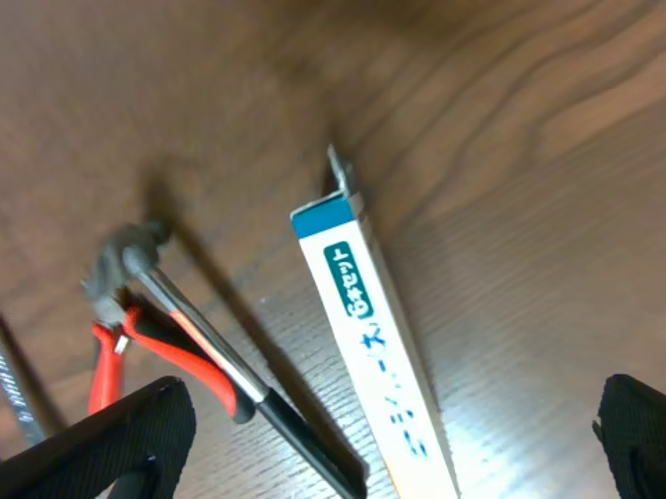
**Question:** To end up at the hammer @ [212, 348], should the box @ [371, 348] be nudged left or right?
**Answer:** left

**Question:** Moving forward 8 inches, would the gripper's fingertips stop short of the hammer @ [212, 348]? Yes or no?
**Answer:** no

